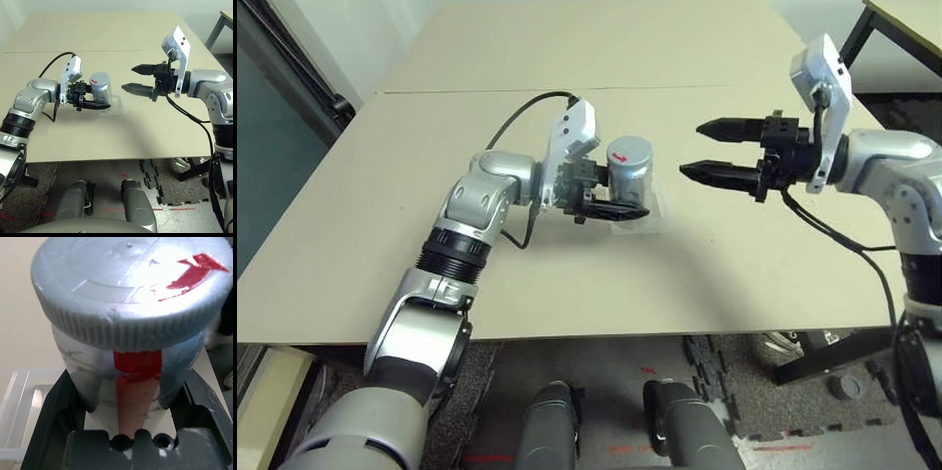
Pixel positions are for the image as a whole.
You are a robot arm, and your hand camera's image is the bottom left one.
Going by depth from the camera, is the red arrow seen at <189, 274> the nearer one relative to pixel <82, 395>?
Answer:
Yes
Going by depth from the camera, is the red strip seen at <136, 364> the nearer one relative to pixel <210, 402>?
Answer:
Yes
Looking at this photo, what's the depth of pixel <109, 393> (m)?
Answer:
0.069
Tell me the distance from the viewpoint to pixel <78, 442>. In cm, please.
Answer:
6.1
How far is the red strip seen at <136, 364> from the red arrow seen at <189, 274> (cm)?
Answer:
2.7
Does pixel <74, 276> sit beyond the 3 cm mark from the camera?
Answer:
Yes
